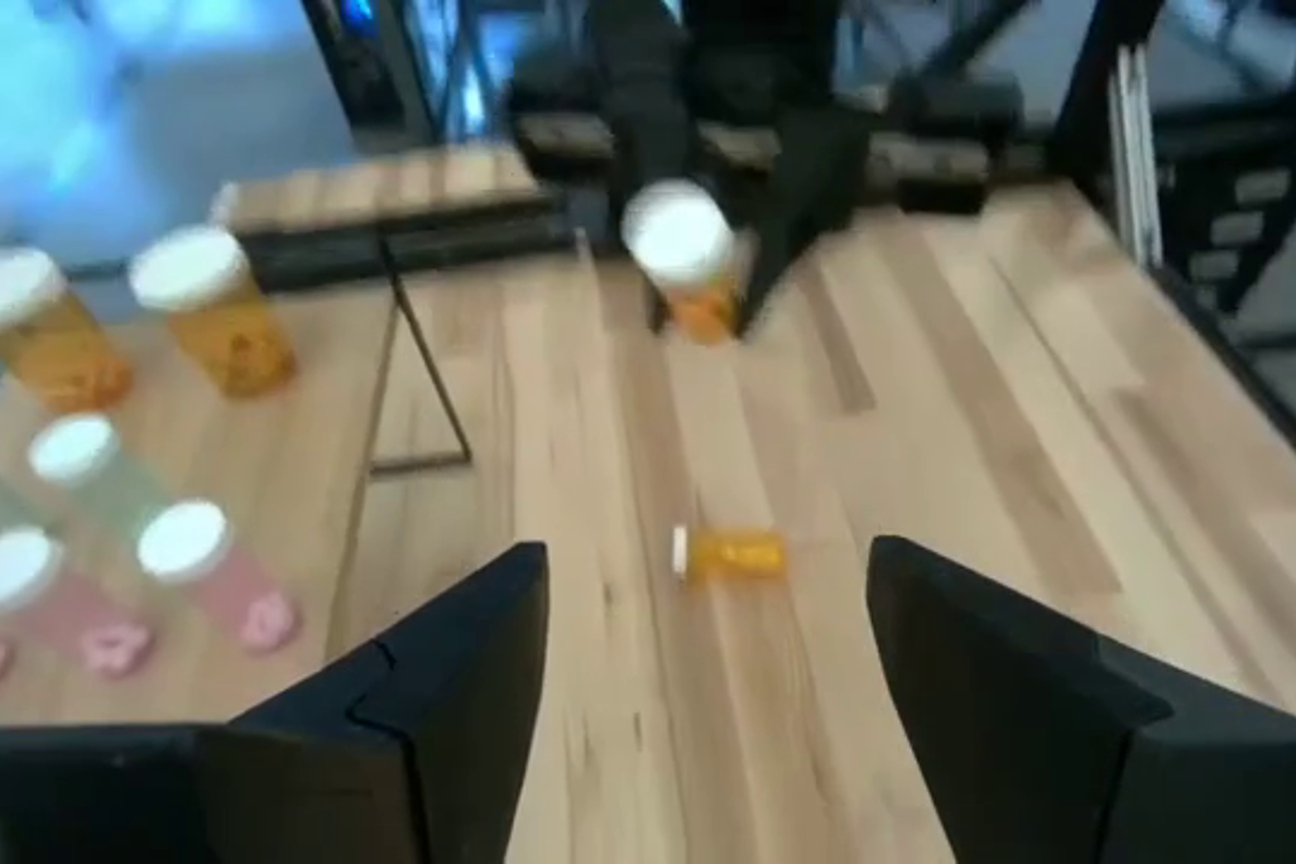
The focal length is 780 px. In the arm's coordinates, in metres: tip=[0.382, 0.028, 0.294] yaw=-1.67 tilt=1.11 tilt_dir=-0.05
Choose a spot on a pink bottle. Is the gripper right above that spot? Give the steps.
Pink bottle: pixel (18, 584)
Where the gripper would land: below the image
Error right in the image ≈ -0.204 m
Error up in the image ≈ 0.064 m
Image right, in the arm's axes = (cos(yaw), sin(yaw)) = (cos(-1.67), sin(-1.67)) = (-0.099, -0.995)
Image up, in the arm's axes = (-sin(yaw), cos(yaw)) = (0.995, -0.099)
Move = error right × image right + error up × image up = -0.204 × (-0.099, -0.995) + 0.064 × (0.995, -0.099) = (0.084, 0.197) m
New position = tip + move = (0.382, 0.028) + (0.084, 0.197) = (0.466, 0.225) m
Distance to move = √(0.084² + 0.197²) = 0.214 m
Lined up (within 0.02 m)? 0.214 ≥ 0.02, so no
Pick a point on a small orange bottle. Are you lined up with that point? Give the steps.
Small orange bottle: pixel (711, 553)
Where the gripper would land: below the image
Error right in the image ≈ 0.005 m
Error up in the image ≈ 0.193 m
Image right, in the arm's axes = (cos(yaw), sin(yaw)) = (cos(-1.67), sin(-1.67)) = (-0.099, -0.995)
Image up, in the arm's axes = (-sin(yaw), cos(yaw)) = (0.995, -0.099)
Move = error right × image right + error up × image up = 0.005 × (-0.099, -0.995) + 0.193 × (0.995, -0.099) = (0.192, -0.024) m
New position = tip + move = (0.382, 0.028) + (0.192, -0.024) = (0.574, 0.004) m
Distance to move = √(0.192² + (-0.024)²) = 0.193 m
Lined up (within 0.02 m)? 0.193 ≥ 0.02, so no
